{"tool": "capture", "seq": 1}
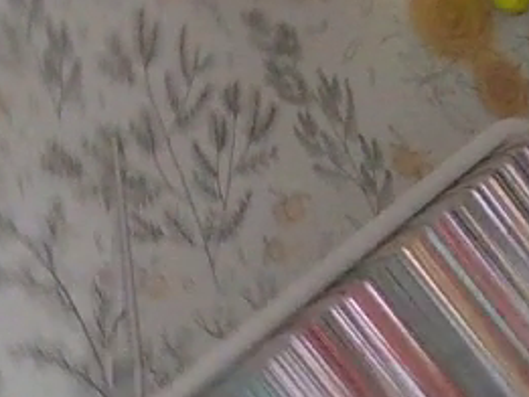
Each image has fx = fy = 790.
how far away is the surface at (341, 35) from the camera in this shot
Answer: 0.372m
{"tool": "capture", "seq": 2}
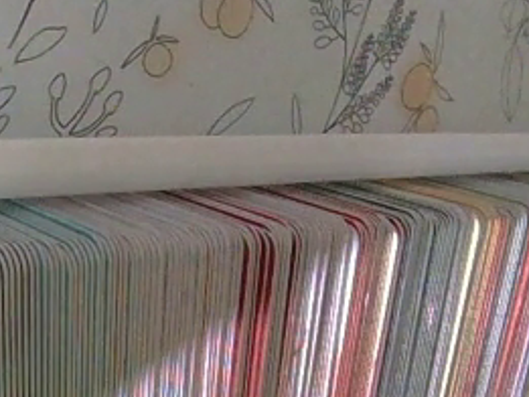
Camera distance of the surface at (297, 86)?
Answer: 0.186m
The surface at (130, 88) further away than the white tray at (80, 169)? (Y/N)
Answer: Y
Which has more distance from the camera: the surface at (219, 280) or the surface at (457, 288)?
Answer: the surface at (457, 288)
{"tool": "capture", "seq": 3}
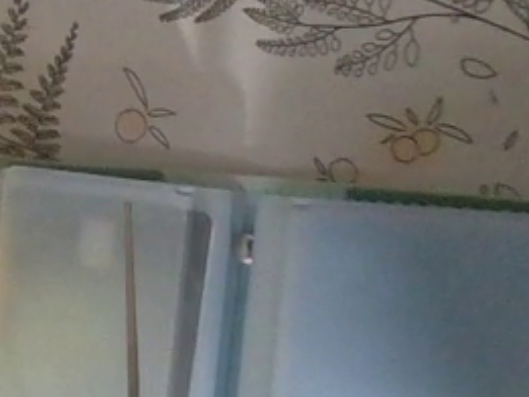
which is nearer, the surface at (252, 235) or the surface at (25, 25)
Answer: the surface at (252, 235)
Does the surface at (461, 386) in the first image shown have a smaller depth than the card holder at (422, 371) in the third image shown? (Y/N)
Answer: N
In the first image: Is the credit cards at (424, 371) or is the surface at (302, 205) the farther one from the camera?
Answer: the surface at (302, 205)
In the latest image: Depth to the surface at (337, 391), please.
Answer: 0.162m
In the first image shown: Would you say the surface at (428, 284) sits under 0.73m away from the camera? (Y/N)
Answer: Y
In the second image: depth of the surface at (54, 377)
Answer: 0.099m
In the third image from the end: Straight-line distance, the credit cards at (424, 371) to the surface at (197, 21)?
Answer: 0.171m
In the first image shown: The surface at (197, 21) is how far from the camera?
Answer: 0.344m
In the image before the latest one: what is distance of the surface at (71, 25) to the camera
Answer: 0.148m
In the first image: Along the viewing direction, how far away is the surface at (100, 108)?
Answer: 0.318m
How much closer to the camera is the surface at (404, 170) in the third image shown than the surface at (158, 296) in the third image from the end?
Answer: 0.152m
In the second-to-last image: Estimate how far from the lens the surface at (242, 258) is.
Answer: 0.114m
